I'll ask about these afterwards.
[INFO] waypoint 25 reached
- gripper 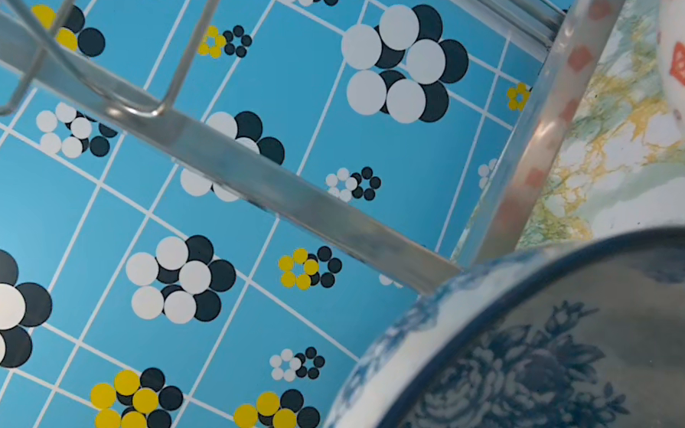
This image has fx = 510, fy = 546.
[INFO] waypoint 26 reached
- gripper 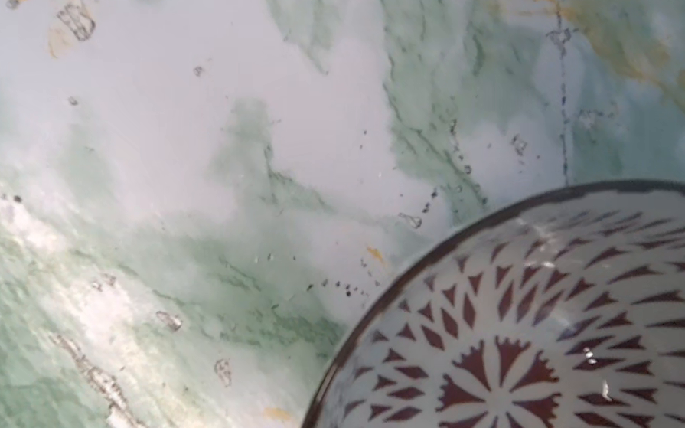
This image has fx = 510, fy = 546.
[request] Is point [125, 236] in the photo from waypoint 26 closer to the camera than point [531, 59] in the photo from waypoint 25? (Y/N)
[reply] Y
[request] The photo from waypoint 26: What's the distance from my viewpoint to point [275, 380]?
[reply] 14.2 cm
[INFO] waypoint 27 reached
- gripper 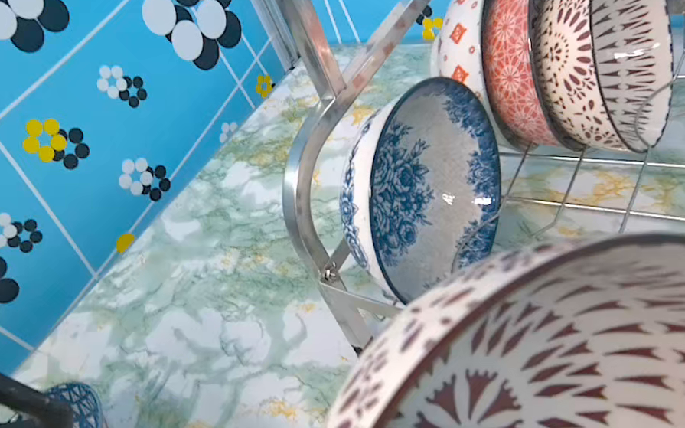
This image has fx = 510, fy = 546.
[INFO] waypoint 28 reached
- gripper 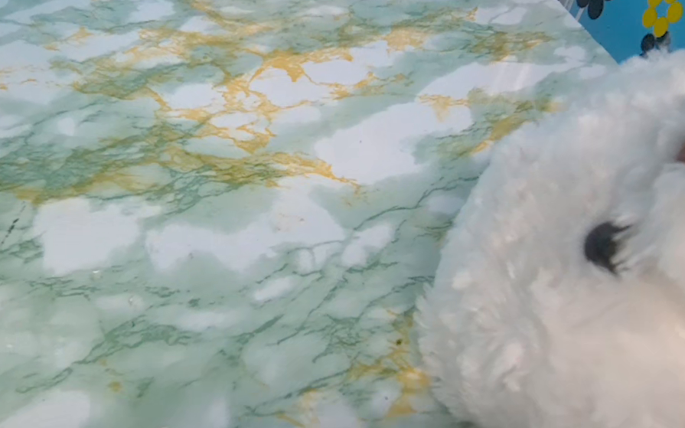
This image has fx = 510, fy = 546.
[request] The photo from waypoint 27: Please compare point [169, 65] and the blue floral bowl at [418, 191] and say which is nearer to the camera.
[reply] The blue floral bowl at [418, 191]
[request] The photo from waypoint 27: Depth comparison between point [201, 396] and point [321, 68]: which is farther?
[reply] Point [201, 396]
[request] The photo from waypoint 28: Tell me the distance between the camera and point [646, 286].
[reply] 13.4 cm
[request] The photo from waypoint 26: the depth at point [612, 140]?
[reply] 15.5 cm
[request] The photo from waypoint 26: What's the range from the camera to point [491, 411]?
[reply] 14.0 cm
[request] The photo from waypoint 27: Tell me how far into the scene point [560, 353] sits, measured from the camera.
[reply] 12.9 cm
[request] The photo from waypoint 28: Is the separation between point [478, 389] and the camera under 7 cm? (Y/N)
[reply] N
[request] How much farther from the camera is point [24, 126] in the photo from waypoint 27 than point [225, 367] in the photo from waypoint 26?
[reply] 41.3 cm
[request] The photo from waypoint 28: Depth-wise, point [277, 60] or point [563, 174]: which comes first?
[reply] Point [563, 174]
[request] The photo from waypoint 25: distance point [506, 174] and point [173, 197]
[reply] 45.5 cm
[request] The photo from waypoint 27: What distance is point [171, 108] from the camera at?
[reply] 68.2 cm
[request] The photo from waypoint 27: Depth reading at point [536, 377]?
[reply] 13.2 cm
